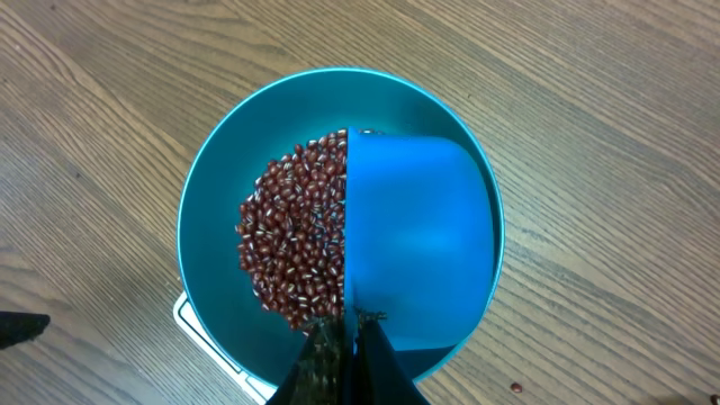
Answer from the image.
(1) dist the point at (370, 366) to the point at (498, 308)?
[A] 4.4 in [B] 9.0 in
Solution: B
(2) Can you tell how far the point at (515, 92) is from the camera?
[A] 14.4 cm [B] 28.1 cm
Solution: B
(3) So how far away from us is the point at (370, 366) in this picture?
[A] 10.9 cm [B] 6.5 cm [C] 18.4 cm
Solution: B
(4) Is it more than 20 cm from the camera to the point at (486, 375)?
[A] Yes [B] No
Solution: A
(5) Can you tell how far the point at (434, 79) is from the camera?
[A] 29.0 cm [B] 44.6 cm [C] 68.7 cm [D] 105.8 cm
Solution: A
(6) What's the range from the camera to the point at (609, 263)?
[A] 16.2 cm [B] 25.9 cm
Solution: B
